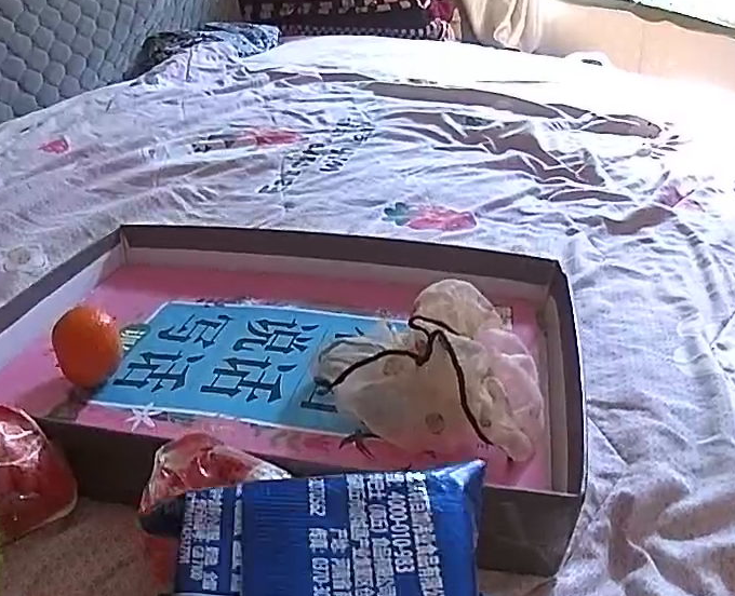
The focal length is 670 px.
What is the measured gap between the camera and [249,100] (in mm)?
874

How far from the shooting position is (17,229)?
0.50m

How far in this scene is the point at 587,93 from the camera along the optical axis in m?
1.12

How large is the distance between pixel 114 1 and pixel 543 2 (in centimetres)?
186.7

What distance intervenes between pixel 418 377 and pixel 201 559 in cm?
17.8

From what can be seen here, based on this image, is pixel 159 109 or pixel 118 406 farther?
pixel 159 109

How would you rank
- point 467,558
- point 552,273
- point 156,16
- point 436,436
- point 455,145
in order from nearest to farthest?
point 467,558 < point 436,436 < point 552,273 < point 455,145 < point 156,16

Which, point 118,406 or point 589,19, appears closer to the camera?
point 118,406

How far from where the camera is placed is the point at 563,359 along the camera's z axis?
0.32m

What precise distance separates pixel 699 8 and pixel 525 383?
11.415 ft

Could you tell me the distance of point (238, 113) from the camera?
2.702 feet

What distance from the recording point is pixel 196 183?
1.973 ft

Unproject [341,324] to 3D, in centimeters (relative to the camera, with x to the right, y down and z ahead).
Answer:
(-1.5, 1.5, 38.1)

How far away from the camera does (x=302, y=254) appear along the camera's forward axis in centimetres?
44.1

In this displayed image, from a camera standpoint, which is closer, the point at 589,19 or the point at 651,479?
the point at 651,479

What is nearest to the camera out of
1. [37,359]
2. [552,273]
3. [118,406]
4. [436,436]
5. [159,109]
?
[436,436]

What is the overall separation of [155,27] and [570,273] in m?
1.33

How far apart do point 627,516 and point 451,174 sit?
1.469ft

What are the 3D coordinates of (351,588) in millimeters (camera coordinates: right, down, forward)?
(-2, 45, 96)

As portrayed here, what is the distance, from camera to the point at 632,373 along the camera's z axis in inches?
13.66

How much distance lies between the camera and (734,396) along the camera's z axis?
33.6 centimetres

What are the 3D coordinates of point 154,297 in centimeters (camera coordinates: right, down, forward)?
(-13.7, -0.3, 41.6)

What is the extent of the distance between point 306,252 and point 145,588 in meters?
0.27
